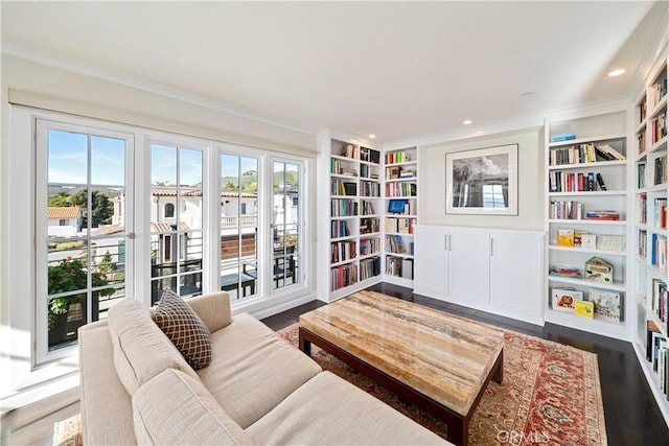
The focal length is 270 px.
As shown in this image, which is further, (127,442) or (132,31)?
(132,31)

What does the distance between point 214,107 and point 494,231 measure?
344 cm

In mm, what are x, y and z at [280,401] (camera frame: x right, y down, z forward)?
(-257, 855, 1304)

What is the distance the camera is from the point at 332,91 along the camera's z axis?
2465 mm

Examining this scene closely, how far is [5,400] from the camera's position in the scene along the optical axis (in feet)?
5.79

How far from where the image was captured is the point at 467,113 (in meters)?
3.03

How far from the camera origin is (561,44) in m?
1.75

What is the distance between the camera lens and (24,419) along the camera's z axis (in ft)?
5.57

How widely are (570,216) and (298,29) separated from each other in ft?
10.8

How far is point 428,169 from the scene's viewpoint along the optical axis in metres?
4.27

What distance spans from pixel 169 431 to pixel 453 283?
11.8 feet

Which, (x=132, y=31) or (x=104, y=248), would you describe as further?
(x=104, y=248)

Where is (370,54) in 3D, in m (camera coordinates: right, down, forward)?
(0.25, -1.16, 1.88)

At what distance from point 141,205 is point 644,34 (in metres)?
3.78

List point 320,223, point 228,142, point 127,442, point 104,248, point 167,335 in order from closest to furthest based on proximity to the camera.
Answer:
1. point 127,442
2. point 167,335
3. point 104,248
4. point 228,142
5. point 320,223

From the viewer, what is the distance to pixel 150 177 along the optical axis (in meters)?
2.41

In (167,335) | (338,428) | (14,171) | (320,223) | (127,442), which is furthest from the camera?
(320,223)

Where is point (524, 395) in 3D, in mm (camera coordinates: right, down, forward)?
(1300, 1182, 1868)

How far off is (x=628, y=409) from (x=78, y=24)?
13.6 feet

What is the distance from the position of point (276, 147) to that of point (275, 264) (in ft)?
4.72

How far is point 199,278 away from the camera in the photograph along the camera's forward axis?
2.81 meters

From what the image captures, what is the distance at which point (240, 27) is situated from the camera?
1613mm

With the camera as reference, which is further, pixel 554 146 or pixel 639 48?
pixel 554 146
